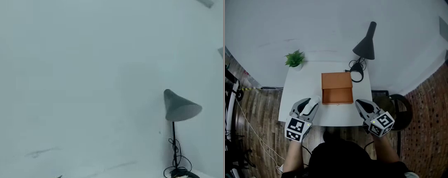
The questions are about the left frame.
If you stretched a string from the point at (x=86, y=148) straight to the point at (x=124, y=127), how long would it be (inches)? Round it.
8 inches
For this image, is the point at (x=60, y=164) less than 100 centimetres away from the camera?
Yep
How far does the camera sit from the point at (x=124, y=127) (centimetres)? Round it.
58 centimetres
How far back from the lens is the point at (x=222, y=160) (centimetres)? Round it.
63 centimetres
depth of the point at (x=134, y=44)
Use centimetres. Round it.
68 centimetres
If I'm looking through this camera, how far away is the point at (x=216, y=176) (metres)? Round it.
0.58 metres
